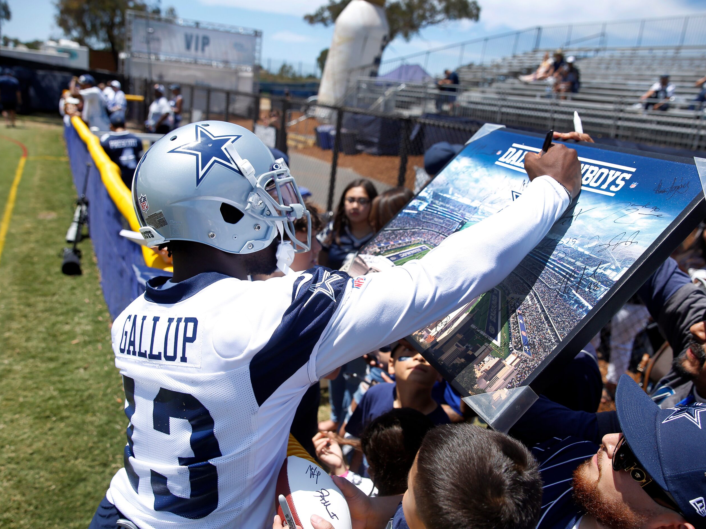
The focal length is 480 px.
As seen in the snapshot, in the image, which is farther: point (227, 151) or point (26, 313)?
point (26, 313)

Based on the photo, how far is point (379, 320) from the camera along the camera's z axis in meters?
1.29

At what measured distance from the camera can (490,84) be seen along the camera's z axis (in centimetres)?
2375

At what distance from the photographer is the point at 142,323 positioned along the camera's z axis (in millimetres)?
1459

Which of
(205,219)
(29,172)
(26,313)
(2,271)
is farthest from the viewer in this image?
(29,172)

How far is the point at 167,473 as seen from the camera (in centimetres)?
140

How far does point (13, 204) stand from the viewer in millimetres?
10019

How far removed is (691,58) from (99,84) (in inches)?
1046

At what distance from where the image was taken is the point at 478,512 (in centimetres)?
116

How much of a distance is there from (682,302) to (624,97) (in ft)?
56.8

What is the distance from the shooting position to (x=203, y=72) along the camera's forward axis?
2829 centimetres

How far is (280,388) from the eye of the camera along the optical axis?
4.40ft

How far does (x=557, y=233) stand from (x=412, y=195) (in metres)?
2.50

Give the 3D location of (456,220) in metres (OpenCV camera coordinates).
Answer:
(0.40, -0.17, 1.83)

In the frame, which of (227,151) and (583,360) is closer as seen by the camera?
(227,151)

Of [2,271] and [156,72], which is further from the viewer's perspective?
[156,72]

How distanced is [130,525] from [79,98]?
18189 mm

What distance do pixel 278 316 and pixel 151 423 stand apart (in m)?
0.53

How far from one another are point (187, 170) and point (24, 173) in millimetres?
14254

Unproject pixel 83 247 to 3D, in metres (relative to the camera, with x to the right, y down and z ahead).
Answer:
(-4.40, -0.28, 7.93)

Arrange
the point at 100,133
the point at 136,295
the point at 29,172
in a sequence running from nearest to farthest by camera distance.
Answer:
1. the point at 136,295
2. the point at 100,133
3. the point at 29,172

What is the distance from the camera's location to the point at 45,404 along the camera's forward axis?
409 centimetres

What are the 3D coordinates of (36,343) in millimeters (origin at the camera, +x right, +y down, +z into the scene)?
(-3280, 825, 5051)
